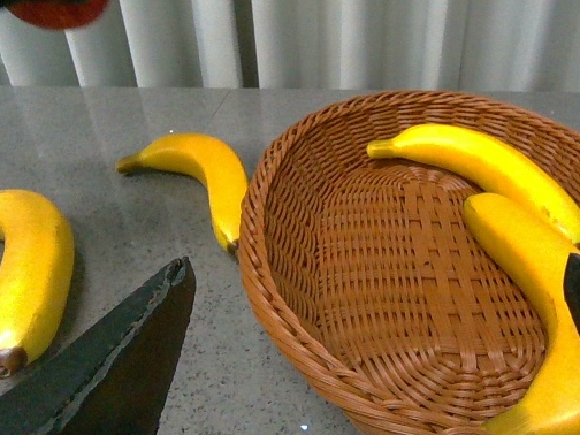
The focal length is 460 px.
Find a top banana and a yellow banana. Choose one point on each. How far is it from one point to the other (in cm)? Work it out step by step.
Top banana: at (204, 158), depth ≈ 39.7 cm
Yellow banana: at (472, 153), depth ≈ 38.4 cm
Gap in the image plane ≈ 22.8 cm
Depth gap = 39.7 - 38.4 = 1.3 cm
Total distance = √(gap in the image plane² + depth gap²) = √(22.8² + 1.3²) = 22.8 cm
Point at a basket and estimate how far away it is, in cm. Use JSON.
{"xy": [369, 284], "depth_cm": 29.9}
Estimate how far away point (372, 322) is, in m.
0.27
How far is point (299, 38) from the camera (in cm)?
64.1
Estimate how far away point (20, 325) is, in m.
0.25
